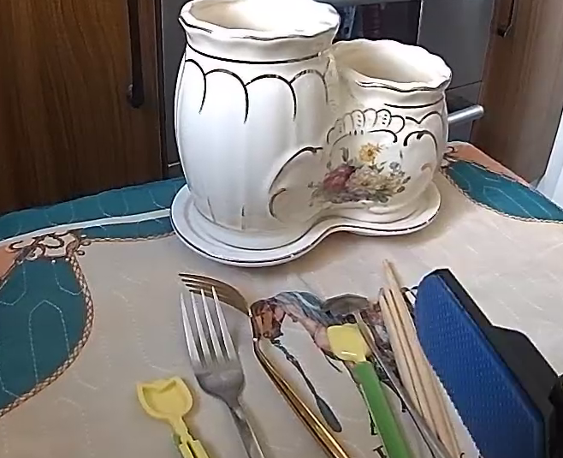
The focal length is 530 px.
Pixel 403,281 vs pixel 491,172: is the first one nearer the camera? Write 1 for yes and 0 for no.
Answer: 1
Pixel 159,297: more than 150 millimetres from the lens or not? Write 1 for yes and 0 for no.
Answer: 1
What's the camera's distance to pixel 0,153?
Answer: 452 millimetres
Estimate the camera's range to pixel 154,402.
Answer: 242 millimetres
